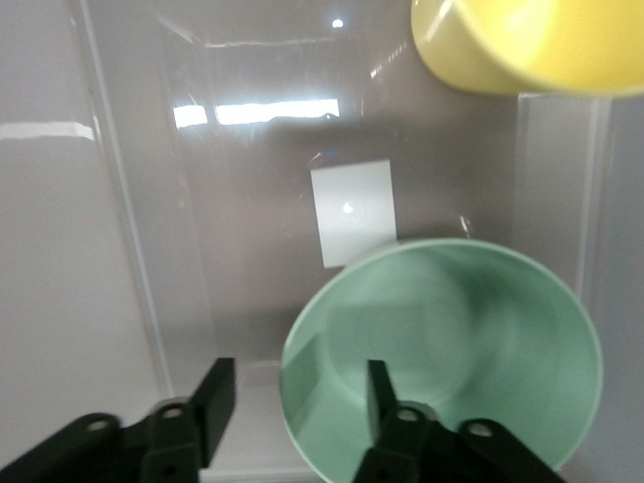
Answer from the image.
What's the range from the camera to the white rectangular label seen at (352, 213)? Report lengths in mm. That's 181 mm.
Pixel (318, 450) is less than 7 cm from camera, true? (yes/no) no
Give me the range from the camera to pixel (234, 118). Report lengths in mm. 172 mm, roughly.
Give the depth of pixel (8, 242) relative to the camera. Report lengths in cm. Maybe 18.5 cm.
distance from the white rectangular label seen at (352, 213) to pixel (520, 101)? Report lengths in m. Roughly 0.087 m in a straight line.
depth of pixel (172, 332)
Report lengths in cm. I'd say 19.8 cm.
